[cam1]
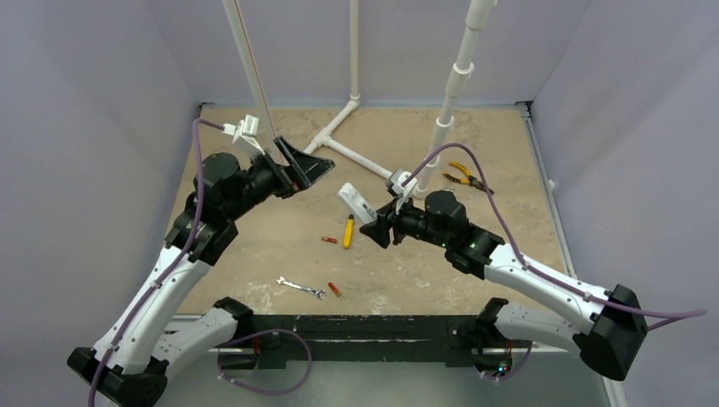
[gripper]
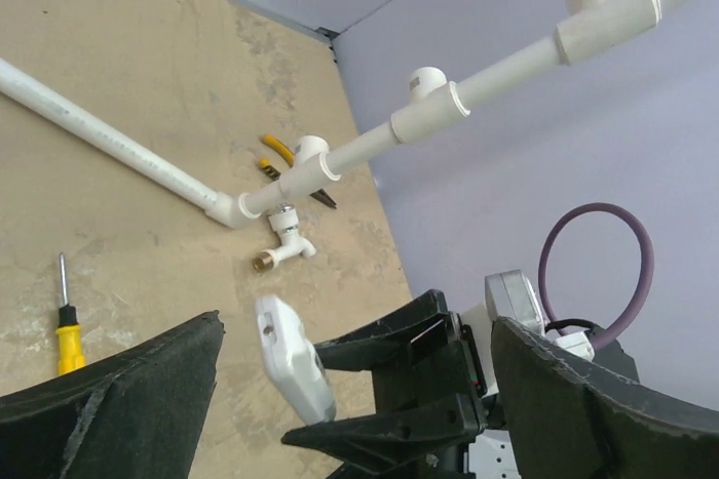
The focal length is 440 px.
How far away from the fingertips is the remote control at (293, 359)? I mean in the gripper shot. 9 centimetres.
